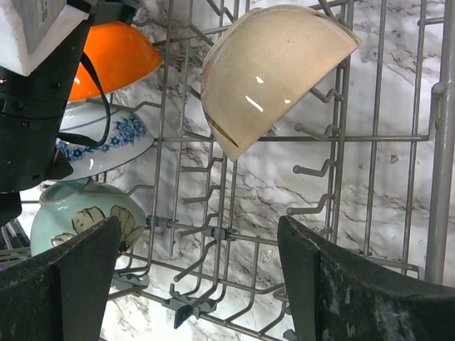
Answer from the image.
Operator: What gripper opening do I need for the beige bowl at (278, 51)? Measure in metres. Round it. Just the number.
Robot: 0.09
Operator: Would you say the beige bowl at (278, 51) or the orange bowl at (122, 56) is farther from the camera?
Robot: orange bowl
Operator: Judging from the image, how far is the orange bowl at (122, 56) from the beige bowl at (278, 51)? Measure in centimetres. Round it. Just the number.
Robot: 18
